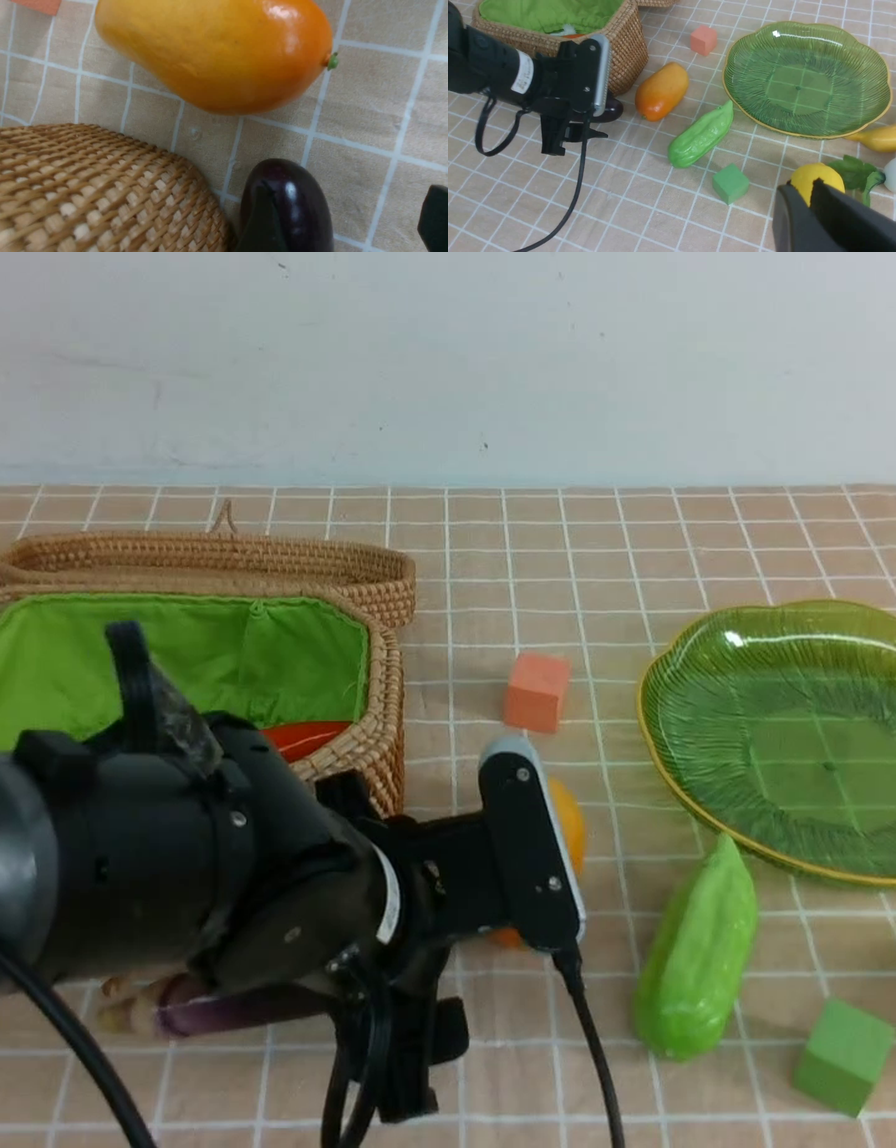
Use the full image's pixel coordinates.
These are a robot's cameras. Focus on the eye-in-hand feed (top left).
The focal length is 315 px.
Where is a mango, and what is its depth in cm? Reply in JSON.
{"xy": [217, 53], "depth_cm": 12.4}
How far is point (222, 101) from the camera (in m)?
0.134
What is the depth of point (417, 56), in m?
0.146
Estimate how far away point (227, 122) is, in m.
0.182
